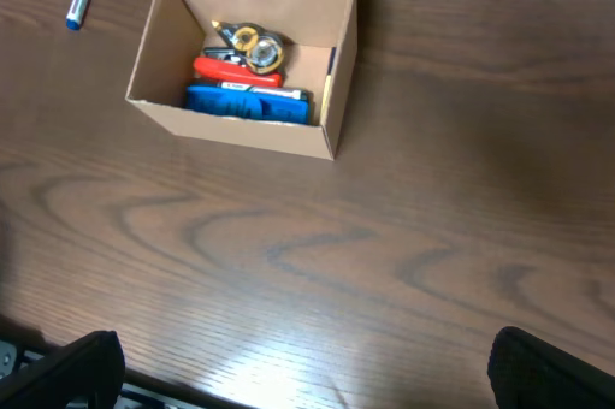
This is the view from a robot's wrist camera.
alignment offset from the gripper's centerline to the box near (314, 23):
right by 1.0 centimetres, then up by 8.5 centimetres
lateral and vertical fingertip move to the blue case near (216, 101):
left by 9.7 centimetres, then up by 0.7 centimetres
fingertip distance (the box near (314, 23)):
39.2 centimetres
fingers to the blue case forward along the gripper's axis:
36.8 centimetres
